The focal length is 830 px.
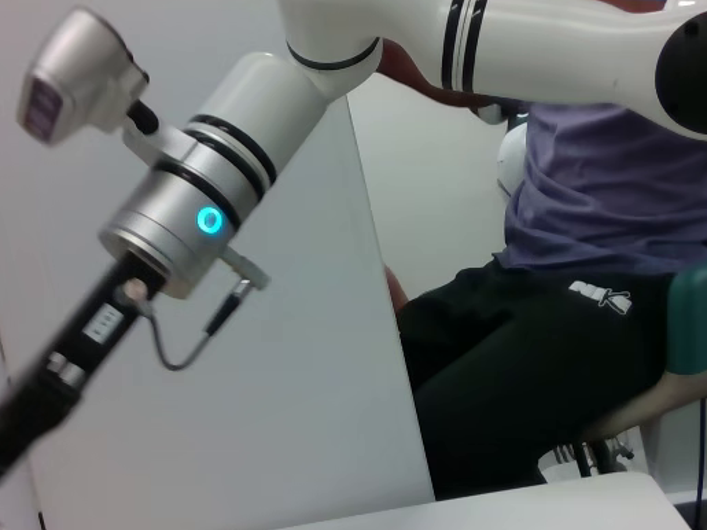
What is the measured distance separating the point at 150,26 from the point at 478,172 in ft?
4.715

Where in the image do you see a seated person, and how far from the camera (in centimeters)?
(601, 262), 112.3 centimeters

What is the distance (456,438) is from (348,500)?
22.2 centimetres

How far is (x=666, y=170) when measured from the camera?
3.620 feet

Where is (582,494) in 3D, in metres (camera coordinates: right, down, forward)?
(0.200, 0.201, 0.742)

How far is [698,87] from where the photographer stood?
0.485 meters

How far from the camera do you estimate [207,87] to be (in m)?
0.812

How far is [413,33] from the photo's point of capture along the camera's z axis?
20.99 inches

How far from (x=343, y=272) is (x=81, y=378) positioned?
1.257 ft

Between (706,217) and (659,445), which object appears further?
(659,445)

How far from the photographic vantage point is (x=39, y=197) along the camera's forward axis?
83.2 cm

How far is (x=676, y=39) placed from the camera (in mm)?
485

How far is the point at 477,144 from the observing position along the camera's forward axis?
7.062 feet

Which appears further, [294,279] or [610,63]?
[294,279]

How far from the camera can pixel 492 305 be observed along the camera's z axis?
1.171 metres

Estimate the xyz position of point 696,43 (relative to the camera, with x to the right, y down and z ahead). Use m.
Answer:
(0.190, -0.123, 0.481)

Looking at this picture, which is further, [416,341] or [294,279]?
[416,341]

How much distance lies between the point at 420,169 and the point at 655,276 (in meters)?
1.132
